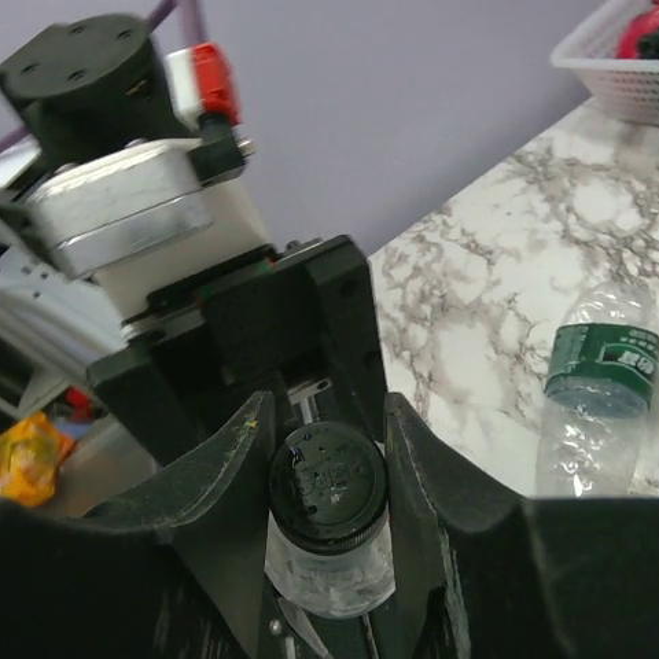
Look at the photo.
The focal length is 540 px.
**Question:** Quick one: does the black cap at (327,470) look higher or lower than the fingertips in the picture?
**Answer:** Lower.

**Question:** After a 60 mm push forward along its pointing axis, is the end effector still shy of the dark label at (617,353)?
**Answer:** Yes.

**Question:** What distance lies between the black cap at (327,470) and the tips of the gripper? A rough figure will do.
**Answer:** 25 mm.

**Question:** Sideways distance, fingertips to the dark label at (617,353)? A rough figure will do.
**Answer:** 195 mm right.

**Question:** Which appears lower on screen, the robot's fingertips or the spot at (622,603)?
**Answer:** The spot at (622,603).

